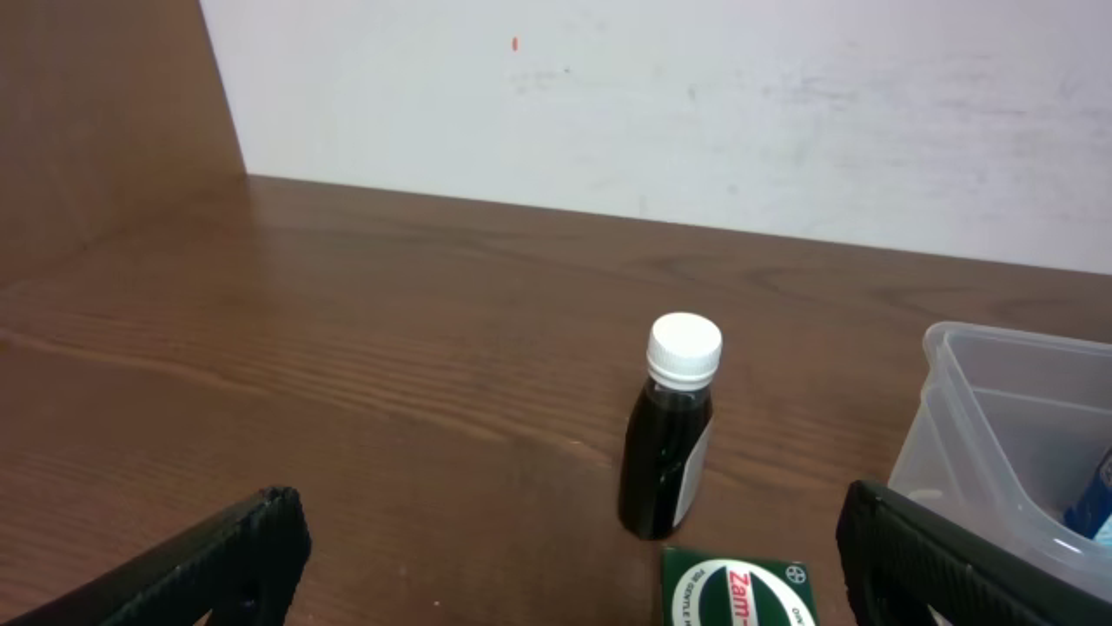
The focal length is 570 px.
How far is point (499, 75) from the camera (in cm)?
57.1
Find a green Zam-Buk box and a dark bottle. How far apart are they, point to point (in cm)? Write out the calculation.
Green Zam-Buk box: pixel (723, 592), depth ≈ 22.8 cm
Dark bottle: pixel (673, 409), depth ≈ 24.1 cm
Gap in the image plane ≈ 7.4 cm
Depth gap = 24.1 − 22.8 = 1.3 cm
Distance = √(gap in the image plane² + depth gap²) = √(7.4² + 1.3²) = 7.5 cm
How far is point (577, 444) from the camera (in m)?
0.33
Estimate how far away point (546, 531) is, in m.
0.28
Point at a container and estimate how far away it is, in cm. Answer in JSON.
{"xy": [1020, 400], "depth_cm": 26.7}
